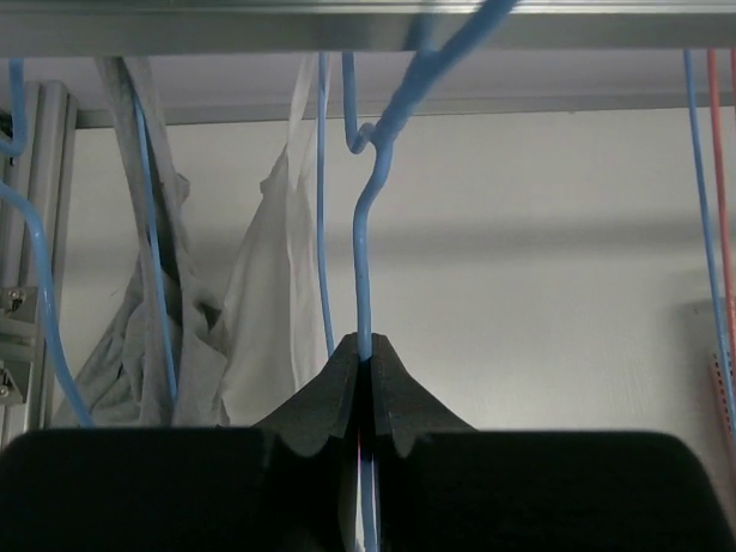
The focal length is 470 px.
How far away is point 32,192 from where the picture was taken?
52.9cm

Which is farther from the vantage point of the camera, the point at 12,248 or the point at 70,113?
the point at 70,113

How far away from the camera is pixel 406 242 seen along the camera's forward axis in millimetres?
575

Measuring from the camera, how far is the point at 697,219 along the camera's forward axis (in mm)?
617

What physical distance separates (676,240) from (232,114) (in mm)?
598

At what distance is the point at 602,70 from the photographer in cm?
61.4

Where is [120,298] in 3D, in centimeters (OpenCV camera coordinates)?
(-28.1, 2.6, 53.1)

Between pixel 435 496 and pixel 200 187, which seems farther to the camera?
pixel 200 187

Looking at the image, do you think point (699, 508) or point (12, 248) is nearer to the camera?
point (699, 508)

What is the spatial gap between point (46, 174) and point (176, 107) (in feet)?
0.560

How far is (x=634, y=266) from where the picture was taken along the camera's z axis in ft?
1.941

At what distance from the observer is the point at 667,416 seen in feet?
1.789

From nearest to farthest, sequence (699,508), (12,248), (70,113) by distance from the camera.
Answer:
(699,508)
(12,248)
(70,113)

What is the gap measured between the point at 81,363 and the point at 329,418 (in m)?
0.532

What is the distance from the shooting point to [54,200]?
1.760 ft

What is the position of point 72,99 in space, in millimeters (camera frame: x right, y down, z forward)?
(-361, -214, 575)

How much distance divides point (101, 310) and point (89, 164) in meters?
0.183

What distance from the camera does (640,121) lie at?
2.130 feet

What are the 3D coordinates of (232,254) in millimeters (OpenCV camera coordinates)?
(-159, -25, 552)

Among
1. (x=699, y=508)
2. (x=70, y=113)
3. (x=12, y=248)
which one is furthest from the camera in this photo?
(x=70, y=113)

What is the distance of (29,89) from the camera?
554 millimetres

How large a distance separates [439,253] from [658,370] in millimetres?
301

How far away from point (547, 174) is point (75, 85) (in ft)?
1.949
